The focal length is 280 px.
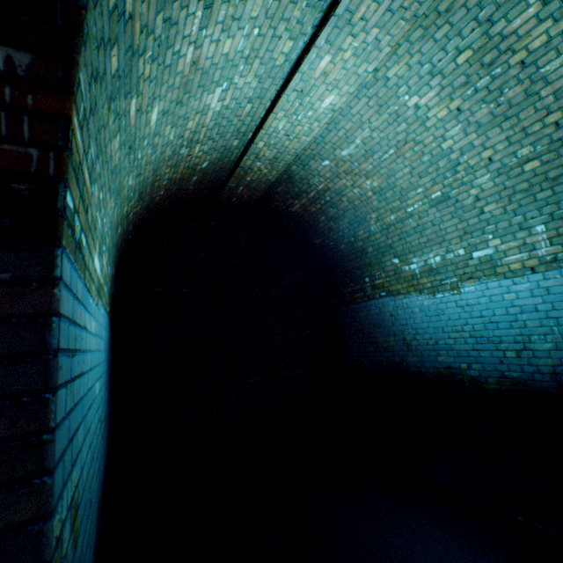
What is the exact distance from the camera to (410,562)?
2303mm

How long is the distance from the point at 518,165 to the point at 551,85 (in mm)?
799

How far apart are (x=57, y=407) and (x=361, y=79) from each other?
4.02m

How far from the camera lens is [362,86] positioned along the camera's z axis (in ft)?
11.5

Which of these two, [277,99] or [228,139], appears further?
[228,139]

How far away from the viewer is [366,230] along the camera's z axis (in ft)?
17.8

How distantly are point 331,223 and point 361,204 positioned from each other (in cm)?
89

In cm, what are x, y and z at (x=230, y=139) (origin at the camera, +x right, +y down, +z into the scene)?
(-73, -205, 407)

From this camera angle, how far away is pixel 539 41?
2709mm

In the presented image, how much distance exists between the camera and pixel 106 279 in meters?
2.42

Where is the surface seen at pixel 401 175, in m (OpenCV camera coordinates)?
(1.87, -1.65, 4.39)

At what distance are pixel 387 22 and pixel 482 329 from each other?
3871 millimetres

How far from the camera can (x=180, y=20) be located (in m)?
1.84

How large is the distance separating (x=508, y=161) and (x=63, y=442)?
470 cm

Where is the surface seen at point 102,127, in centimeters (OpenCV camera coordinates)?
(-89, -76, 139)

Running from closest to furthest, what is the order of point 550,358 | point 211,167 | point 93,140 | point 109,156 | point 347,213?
point 93,140 → point 109,156 → point 550,358 → point 211,167 → point 347,213

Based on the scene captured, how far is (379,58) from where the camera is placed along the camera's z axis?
10.0 ft

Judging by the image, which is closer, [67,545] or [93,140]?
[67,545]

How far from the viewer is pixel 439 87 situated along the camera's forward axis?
3322 millimetres

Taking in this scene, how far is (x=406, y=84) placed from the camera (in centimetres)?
340

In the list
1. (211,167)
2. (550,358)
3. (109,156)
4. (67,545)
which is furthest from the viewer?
(211,167)

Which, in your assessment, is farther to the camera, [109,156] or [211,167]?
[211,167]

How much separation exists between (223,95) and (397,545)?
474 centimetres
